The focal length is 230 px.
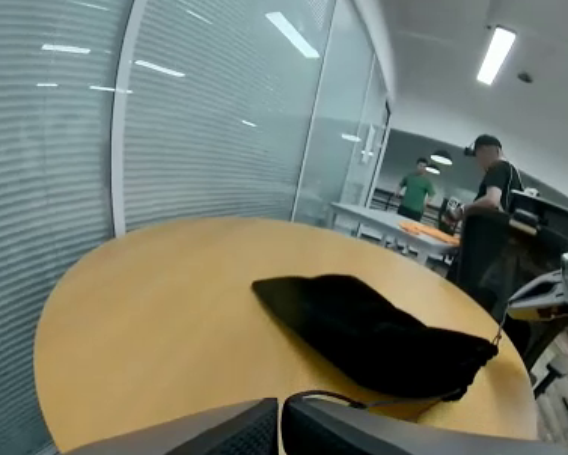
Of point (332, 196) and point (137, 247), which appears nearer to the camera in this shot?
point (137, 247)

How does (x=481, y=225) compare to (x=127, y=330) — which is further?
(x=481, y=225)

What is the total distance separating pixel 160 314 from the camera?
264mm

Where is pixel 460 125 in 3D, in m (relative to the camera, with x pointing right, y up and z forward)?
(3.000, 1.930, 3.438)

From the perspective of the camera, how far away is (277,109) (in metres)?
1.08

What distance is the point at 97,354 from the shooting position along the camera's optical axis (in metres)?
0.17

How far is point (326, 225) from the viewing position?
7.216 feet

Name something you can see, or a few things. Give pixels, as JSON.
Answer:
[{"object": "bag", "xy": [378, 333]}]

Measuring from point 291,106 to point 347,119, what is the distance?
3.215ft

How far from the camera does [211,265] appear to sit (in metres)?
0.43

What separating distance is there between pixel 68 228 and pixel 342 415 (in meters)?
0.68

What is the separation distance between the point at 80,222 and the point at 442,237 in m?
2.10

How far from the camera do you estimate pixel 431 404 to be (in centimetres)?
18.2

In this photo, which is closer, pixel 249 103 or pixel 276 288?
pixel 276 288

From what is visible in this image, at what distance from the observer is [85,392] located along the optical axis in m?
0.13

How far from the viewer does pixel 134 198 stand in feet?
1.97

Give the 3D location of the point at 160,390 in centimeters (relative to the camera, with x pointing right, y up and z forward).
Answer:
(-11.6, -14.4, 15.6)

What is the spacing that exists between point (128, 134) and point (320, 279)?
606mm
